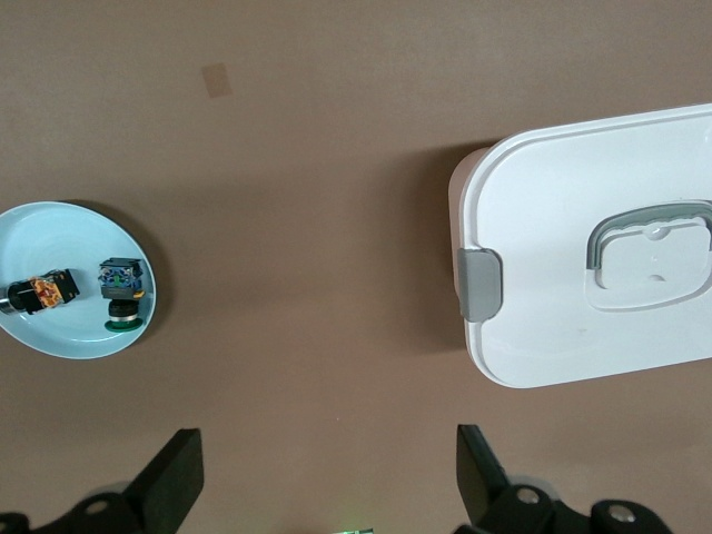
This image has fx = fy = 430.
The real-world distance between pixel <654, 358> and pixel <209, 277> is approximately 473 mm.
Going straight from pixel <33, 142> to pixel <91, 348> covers 227 mm.
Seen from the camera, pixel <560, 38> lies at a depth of 445 mm.
